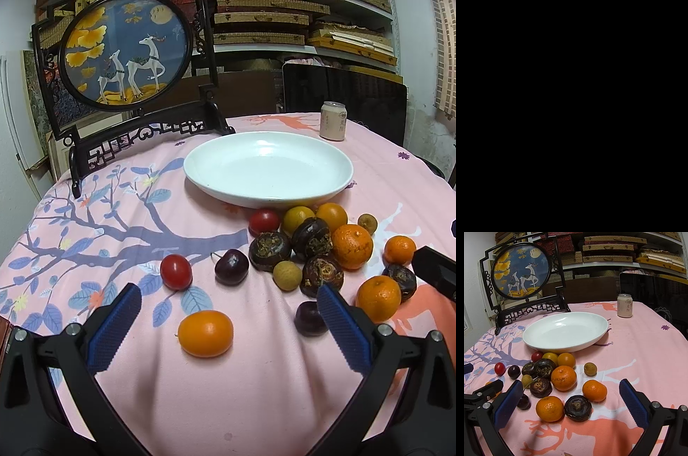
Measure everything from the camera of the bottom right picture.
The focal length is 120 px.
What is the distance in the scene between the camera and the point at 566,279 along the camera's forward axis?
1.150m

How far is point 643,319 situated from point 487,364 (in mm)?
553

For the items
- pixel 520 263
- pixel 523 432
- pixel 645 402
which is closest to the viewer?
pixel 645 402

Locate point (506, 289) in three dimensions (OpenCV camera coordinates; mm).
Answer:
(-333, -267, 449)

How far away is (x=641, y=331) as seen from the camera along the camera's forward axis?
325 mm

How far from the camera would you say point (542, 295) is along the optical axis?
1.233 meters

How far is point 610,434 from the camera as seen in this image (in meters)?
0.115

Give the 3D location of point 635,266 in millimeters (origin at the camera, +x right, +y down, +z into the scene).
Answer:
(631, -826, 912)

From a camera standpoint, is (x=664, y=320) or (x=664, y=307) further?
(x=664, y=307)

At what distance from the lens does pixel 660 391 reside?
151 millimetres

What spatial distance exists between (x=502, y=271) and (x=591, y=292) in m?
0.919

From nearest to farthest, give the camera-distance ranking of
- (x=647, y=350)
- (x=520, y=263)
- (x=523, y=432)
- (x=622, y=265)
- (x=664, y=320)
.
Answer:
1. (x=523, y=432)
2. (x=647, y=350)
3. (x=664, y=320)
4. (x=520, y=263)
5. (x=622, y=265)

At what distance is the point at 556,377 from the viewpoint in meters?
0.184

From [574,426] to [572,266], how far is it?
4.277 ft

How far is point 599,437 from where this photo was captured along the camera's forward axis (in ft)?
0.377

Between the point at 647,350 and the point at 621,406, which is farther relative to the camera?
the point at 647,350

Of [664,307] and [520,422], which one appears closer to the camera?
[520,422]

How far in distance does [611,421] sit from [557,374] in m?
0.115

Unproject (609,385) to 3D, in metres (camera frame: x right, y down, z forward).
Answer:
(0.059, 0.072, 0.190)

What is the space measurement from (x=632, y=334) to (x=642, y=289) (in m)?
0.934

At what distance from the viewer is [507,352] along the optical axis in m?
0.310

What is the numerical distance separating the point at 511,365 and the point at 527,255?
1.644ft

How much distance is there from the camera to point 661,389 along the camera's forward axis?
154 millimetres
